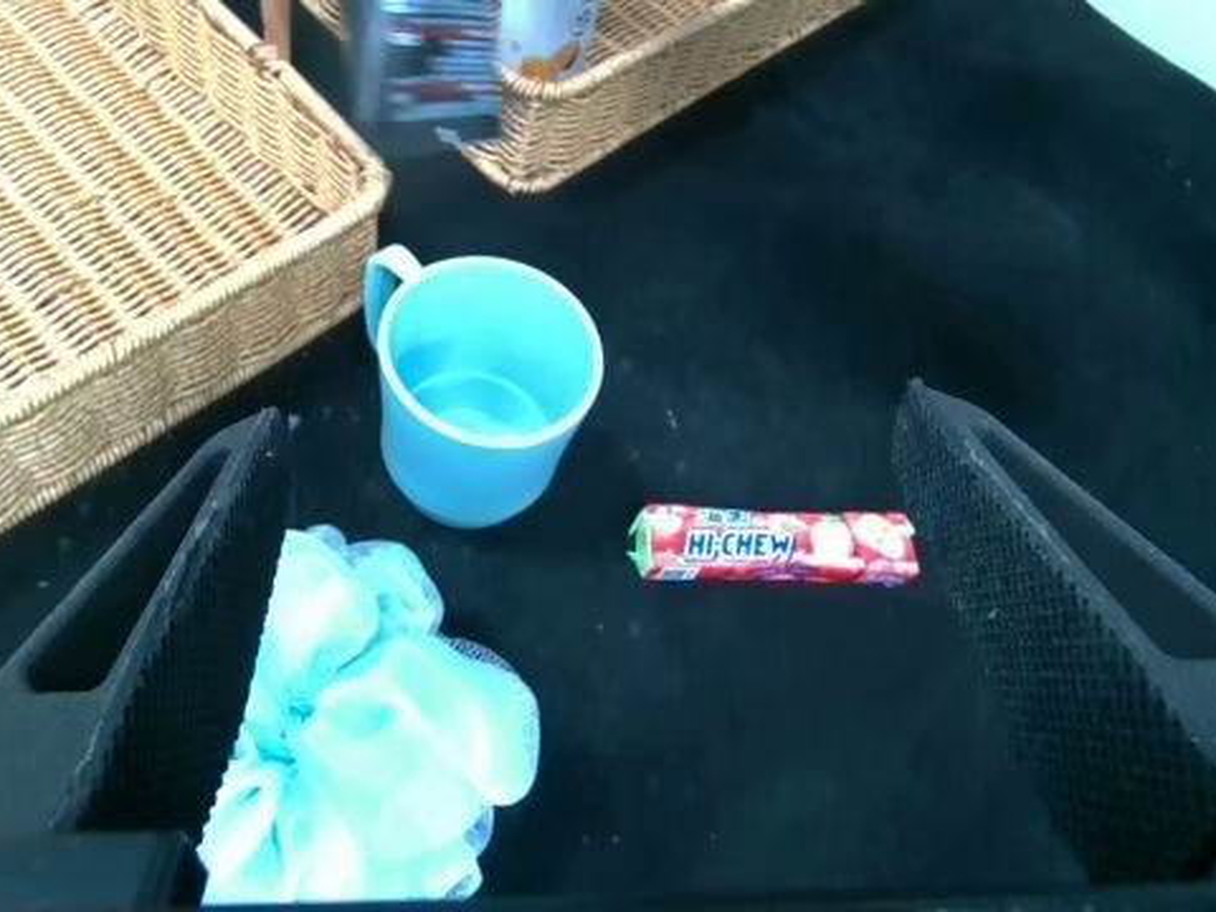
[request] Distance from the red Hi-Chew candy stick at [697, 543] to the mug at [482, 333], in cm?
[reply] 12.6 cm
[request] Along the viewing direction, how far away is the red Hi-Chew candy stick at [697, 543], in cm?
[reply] 34.7 cm
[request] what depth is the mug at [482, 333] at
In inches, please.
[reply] 13.0 in
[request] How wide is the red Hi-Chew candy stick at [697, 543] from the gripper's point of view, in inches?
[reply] 1.1 in
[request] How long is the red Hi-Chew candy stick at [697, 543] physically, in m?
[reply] 0.128 m
